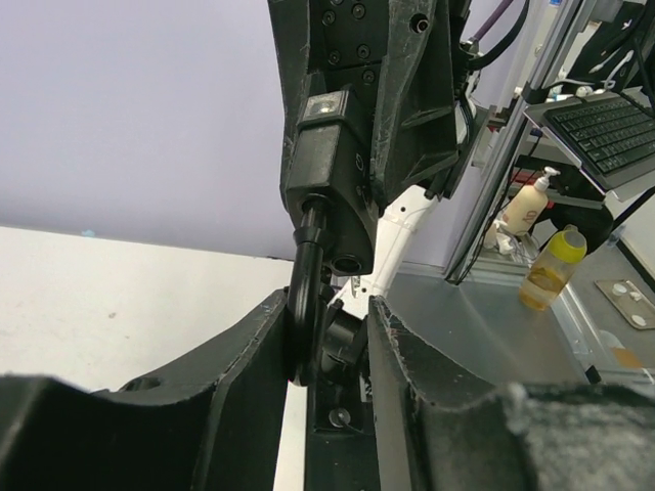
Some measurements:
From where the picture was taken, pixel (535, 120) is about 0.65 m away.
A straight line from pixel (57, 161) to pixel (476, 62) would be 0.78 m long.
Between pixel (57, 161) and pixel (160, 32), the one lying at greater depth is pixel (57, 161).
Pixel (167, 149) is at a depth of 0.80 m.
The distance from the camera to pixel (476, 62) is 0.33 m.
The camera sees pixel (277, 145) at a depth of 0.80 m.
